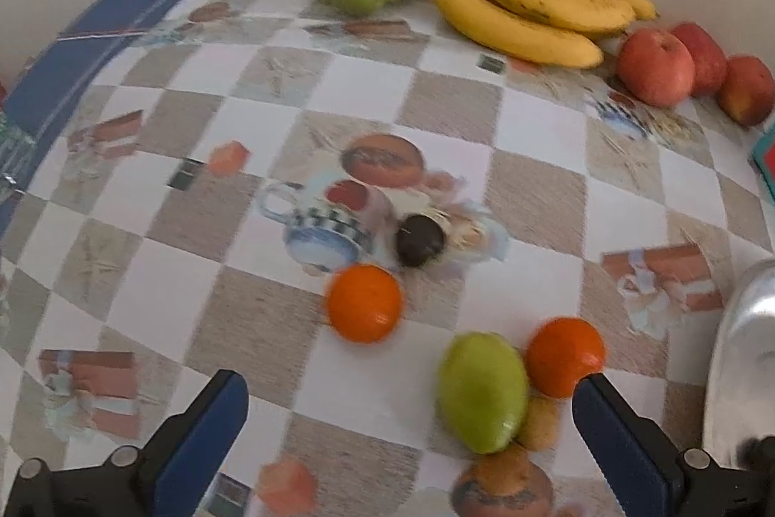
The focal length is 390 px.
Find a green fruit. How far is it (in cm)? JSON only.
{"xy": [483, 377], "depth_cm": 15.1}
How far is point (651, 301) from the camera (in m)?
0.203
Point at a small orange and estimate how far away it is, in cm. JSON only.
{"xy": [362, 297], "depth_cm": 17.0}
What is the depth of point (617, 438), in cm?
7.8
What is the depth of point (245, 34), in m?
0.291
